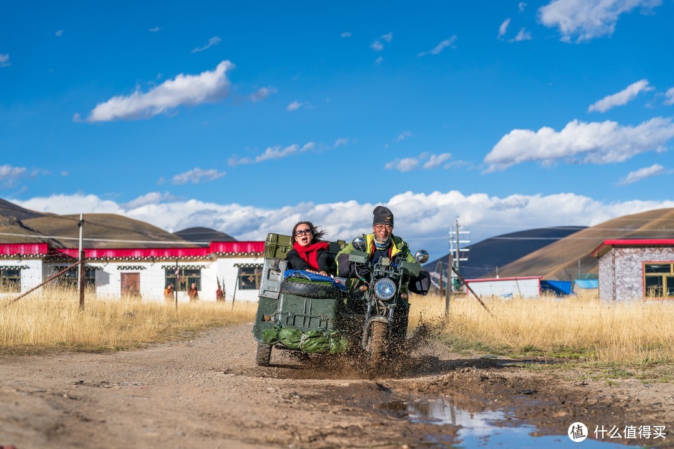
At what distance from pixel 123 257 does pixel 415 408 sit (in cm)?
4511

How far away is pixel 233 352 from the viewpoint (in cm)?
1291

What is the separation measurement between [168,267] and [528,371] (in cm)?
4197

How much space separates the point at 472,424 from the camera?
20.2 ft

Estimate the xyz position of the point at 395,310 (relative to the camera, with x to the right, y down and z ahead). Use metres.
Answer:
(0.75, 1.10, 9.16)

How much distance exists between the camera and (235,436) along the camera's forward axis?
5121mm

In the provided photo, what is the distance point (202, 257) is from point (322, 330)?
4064 centimetres

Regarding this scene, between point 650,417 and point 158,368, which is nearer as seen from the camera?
point 650,417

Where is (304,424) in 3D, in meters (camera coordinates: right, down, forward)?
(-0.26, 1.60, 5.70)

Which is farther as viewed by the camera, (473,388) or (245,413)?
(473,388)

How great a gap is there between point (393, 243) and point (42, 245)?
42.3 meters

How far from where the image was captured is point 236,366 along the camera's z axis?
33.4 feet

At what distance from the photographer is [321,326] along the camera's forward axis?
8836 mm

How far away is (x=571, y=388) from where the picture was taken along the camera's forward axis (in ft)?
26.5

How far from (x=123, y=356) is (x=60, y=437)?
776 cm

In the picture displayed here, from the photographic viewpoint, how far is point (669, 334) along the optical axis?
40.5ft

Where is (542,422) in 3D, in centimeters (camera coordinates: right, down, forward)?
(180, 173, 626)

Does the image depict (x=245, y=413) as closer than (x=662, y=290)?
Yes

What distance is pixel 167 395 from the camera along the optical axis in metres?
6.75

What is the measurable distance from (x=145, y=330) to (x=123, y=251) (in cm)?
3492

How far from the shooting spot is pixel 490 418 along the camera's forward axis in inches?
254

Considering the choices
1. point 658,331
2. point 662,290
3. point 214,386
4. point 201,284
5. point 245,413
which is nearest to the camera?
point 245,413

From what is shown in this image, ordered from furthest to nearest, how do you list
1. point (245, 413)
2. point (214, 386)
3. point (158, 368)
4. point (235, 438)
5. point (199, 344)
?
point (199, 344) → point (158, 368) → point (214, 386) → point (245, 413) → point (235, 438)
